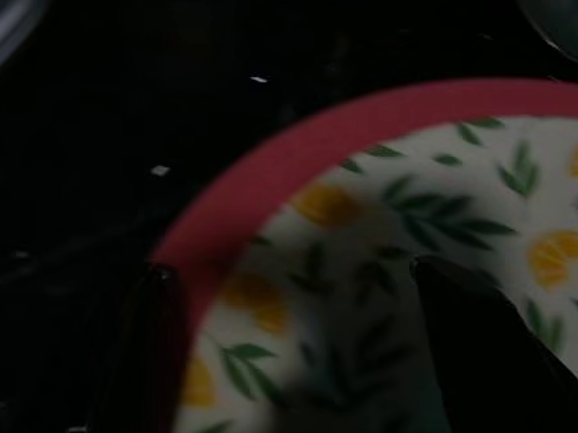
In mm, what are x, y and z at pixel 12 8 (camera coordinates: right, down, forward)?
(-90, -68, 166)

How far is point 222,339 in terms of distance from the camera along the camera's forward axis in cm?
10.9

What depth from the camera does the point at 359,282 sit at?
0.396ft

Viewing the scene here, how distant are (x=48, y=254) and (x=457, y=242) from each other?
3.97 inches

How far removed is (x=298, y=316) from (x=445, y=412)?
0.109 ft

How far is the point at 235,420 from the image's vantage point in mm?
103

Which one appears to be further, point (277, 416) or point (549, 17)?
point (549, 17)

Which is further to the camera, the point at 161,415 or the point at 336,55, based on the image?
the point at 336,55

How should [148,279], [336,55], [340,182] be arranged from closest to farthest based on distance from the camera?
[148,279] < [340,182] < [336,55]

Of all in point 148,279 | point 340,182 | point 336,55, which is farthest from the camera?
point 336,55

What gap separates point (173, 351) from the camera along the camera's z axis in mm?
106

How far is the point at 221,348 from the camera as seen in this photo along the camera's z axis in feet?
0.356

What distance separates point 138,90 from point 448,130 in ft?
0.313

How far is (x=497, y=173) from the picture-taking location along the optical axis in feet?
0.459

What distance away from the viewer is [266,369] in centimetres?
10.8

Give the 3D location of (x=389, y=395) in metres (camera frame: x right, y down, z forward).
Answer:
(0.019, 0.035, 0.109)

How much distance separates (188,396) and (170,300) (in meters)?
0.018

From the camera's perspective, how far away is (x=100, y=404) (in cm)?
6.7

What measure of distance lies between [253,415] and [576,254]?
84mm

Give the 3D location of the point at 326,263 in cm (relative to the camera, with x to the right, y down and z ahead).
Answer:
(0.8, 1.0, 12.1)

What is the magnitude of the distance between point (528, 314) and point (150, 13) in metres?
0.157

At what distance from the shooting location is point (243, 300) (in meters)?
0.114

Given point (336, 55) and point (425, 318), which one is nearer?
point (425, 318)
